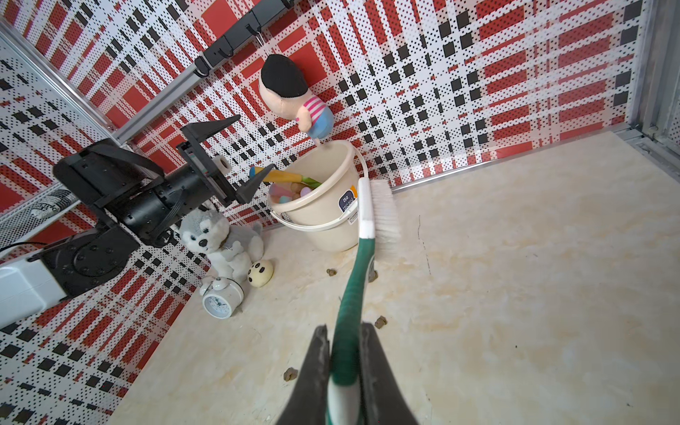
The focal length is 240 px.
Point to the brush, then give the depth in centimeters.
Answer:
(383, 210), 17.2 centimeters

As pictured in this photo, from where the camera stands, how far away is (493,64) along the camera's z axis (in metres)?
0.46

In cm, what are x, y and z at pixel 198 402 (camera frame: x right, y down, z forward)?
(-28.4, 35.6, 46.9)

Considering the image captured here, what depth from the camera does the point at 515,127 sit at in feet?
1.71

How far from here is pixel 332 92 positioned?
0.56 metres

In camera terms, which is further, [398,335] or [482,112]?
[482,112]

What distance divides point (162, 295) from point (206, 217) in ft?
1.18

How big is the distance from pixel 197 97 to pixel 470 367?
2.542 ft

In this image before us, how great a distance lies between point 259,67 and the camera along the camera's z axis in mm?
546

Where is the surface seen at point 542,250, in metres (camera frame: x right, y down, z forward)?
(0.298, 0.058, 0.354)

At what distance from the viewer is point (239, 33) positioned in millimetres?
470

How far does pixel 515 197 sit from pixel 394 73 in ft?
1.09

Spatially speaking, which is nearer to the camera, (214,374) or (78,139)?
(214,374)

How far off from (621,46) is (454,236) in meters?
0.41

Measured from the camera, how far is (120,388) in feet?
2.06

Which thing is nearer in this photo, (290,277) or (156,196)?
(156,196)

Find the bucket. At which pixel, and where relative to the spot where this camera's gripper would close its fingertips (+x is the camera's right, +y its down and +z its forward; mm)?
(319, 217), offset (-45, -36, 377)

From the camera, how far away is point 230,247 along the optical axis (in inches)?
25.51

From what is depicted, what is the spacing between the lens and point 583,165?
42.0 cm
